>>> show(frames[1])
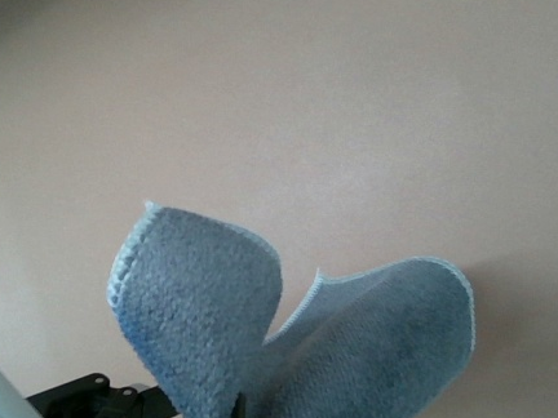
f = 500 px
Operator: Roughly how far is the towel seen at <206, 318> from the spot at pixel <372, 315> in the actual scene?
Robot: ~7.8cm
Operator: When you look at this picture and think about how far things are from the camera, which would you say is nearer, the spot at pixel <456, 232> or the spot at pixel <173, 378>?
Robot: the spot at pixel <173, 378>
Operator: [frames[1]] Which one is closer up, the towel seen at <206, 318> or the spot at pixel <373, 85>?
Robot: the towel seen at <206, 318>
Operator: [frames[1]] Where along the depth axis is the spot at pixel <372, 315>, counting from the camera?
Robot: ~18.7cm
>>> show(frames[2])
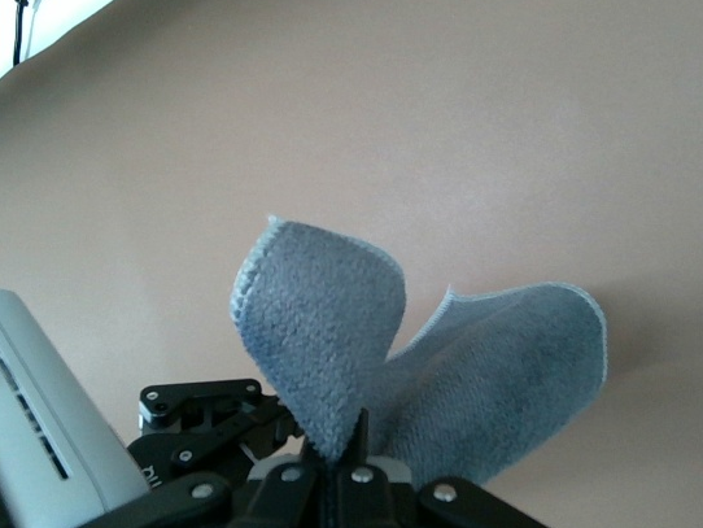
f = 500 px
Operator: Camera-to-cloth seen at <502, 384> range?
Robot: ~16.8cm
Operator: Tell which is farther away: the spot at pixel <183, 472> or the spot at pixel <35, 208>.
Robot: the spot at pixel <35, 208>
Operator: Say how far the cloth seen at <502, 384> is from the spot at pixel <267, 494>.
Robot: ~9.0cm
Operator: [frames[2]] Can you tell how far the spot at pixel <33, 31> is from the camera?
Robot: ~59.4cm
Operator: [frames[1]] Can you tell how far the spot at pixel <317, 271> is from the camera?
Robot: ~41.6cm
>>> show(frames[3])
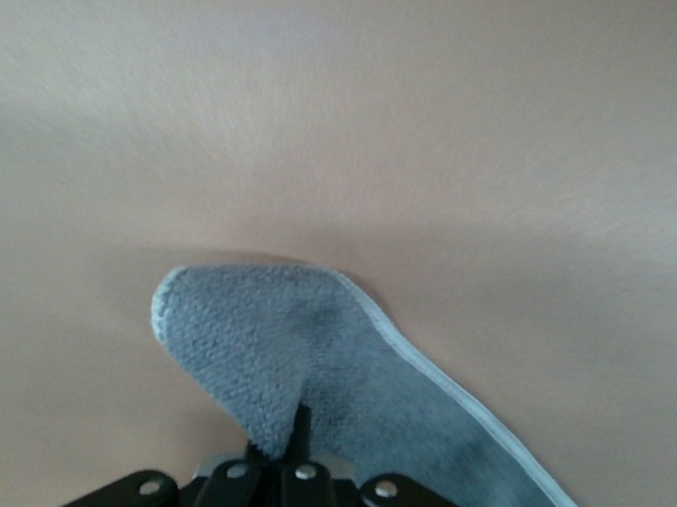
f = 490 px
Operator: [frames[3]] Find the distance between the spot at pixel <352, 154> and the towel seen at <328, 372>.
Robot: ~7.3cm
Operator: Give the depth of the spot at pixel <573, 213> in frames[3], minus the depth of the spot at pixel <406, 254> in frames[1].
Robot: -23.0cm
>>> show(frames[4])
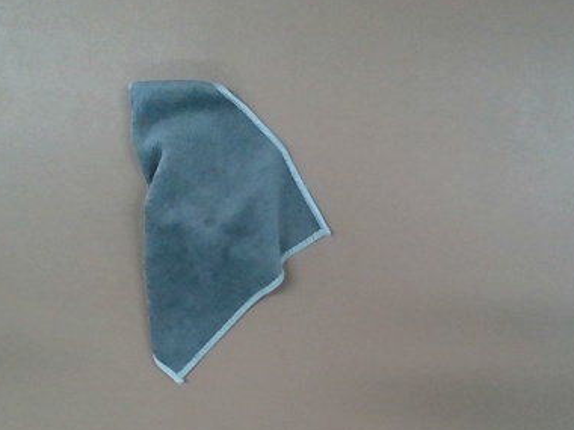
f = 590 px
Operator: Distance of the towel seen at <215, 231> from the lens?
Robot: ~55.4cm
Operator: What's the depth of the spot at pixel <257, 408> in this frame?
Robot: ~57.4cm
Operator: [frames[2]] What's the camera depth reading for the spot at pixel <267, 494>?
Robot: ~11.2cm
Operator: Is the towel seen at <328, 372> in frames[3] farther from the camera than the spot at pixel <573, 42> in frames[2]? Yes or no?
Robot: no
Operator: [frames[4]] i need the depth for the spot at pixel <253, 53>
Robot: ~54.3cm
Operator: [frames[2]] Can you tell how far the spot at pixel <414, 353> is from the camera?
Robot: ~18.3cm
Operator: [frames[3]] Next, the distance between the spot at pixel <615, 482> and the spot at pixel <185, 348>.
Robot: ~16.5cm
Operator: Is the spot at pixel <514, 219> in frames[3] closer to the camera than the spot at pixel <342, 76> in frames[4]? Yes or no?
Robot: yes
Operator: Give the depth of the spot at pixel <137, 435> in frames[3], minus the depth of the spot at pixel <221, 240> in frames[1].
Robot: 3.4cm
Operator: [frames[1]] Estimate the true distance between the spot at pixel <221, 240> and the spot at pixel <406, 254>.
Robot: ~27.9cm
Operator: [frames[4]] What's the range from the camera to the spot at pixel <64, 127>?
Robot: ~55.1cm
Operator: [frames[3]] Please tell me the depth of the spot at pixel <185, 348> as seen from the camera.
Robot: ~13.5cm
